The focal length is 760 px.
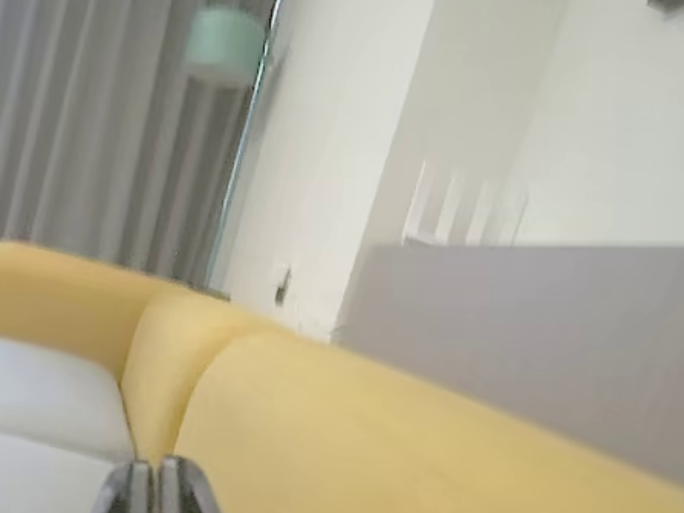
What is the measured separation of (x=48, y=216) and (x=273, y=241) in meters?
1.37

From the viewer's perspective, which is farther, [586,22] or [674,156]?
[586,22]

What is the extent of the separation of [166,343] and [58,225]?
5.936 ft

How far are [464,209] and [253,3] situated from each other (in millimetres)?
2245

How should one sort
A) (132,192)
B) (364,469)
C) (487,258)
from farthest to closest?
(132,192), (487,258), (364,469)

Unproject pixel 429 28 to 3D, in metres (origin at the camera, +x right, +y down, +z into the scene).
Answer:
(0.157, -0.445, 1.727)

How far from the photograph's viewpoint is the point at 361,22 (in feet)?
7.27

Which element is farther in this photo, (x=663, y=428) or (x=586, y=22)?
(x=586, y=22)

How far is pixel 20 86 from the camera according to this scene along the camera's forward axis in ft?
10.61

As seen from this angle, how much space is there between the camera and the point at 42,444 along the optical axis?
127.3 centimetres

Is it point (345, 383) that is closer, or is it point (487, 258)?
point (345, 383)

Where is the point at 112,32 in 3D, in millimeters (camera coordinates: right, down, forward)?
(-987, -964, 3364)

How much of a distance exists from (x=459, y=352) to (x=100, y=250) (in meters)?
2.48

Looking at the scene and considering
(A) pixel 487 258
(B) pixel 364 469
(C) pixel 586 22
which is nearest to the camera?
(B) pixel 364 469

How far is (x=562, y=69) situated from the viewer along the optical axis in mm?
1756

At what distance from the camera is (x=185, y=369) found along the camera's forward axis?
1449 millimetres

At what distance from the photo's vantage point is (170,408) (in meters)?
1.44

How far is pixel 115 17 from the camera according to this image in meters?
3.37

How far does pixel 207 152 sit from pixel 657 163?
239.9 centimetres

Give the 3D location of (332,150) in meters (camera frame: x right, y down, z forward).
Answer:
(-0.035, -0.265, 2.096)

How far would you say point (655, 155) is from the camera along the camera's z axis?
1397 mm

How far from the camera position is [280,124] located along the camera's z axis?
2860 millimetres

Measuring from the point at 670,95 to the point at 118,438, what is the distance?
114.1cm
